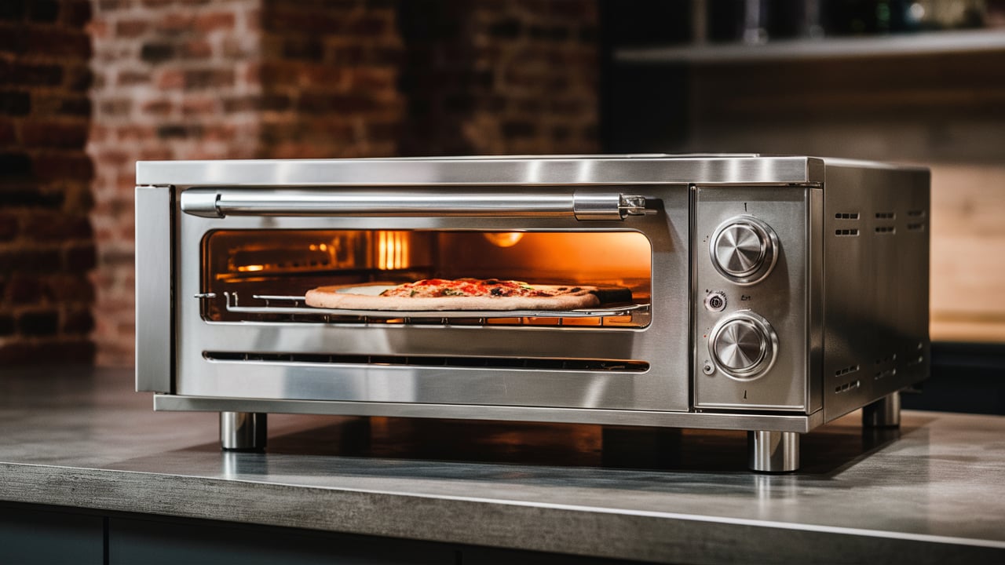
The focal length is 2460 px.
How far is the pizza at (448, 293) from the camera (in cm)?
198.2
